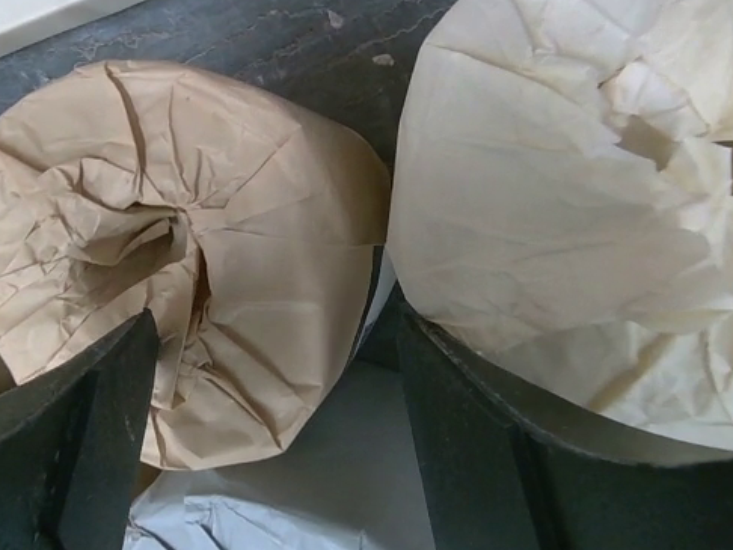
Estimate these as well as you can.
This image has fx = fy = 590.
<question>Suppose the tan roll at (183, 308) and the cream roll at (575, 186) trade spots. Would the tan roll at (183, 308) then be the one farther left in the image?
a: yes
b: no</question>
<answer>b: no</answer>
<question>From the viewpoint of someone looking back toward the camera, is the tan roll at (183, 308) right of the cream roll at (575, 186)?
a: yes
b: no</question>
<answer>a: yes</answer>
